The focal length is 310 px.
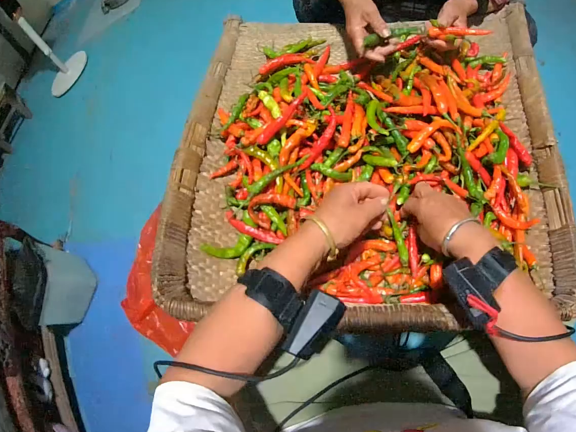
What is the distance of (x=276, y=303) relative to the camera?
0.289m

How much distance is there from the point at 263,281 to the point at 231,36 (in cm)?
53.6

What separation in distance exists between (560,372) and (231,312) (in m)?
0.326

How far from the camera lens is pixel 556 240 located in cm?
30.2

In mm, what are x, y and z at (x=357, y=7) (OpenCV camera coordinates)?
(93, -341, 417)

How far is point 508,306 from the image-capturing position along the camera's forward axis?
0.787 ft

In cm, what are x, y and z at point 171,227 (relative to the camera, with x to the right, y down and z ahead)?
(-15.6, 1.7, 39.2)

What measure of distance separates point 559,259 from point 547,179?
0.122 m

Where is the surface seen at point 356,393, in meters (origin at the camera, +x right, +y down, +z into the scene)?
(0.073, 0.227, 0.343)

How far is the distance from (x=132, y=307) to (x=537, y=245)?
1054mm

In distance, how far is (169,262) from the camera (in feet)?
1.230

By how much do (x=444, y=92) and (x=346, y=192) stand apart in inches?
10.00

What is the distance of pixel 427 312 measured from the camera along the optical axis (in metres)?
0.311

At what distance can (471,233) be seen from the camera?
29.8 cm

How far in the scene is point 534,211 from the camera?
352 mm

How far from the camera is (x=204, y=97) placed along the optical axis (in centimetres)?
50.4

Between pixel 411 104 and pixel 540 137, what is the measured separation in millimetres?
217

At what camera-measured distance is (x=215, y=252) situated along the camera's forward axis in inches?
16.99
